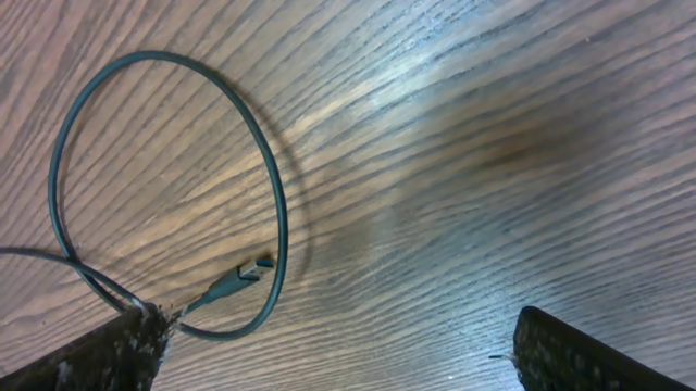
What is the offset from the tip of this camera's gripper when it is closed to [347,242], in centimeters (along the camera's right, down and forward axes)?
(0.1, -1.2, 7.3)

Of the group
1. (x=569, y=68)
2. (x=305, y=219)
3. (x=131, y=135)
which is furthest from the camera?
(x=131, y=135)

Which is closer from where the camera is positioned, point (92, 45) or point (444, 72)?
point (444, 72)

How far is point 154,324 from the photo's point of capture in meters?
0.089

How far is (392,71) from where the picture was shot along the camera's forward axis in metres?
0.140

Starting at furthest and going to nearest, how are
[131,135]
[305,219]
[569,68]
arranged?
1. [131,135]
2. [305,219]
3. [569,68]

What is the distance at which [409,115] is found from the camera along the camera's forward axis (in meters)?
0.143

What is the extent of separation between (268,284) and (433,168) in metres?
0.107

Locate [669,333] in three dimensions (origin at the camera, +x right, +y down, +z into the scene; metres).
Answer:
(0.124, 0.054, 0.134)

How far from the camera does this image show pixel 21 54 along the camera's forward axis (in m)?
0.201

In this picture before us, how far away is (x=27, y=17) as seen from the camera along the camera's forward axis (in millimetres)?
192

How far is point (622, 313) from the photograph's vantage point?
0.137m

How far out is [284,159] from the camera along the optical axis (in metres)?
0.166

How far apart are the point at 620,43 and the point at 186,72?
0.177 meters

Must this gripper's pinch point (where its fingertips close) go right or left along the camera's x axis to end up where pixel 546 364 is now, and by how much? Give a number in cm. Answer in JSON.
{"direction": "right", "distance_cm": 4.7}

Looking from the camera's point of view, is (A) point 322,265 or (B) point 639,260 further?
(A) point 322,265

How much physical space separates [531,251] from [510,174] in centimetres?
3.3

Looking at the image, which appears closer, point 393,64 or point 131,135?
point 393,64

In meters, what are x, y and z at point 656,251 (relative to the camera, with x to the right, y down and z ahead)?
(0.114, 0.021, 0.128)

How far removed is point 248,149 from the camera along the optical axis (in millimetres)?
170

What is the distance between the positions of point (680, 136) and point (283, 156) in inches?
5.87

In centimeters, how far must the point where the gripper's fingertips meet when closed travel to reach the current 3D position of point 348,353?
10.3

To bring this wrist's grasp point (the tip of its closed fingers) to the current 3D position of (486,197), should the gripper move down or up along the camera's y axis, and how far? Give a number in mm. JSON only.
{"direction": "up", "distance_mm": 34}

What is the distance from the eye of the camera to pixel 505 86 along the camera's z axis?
0.424 ft

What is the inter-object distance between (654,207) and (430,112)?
0.284 feet

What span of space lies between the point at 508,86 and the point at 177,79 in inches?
5.89

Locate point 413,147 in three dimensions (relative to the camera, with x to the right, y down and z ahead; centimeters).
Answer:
(2.8, -1.9, 14.6)
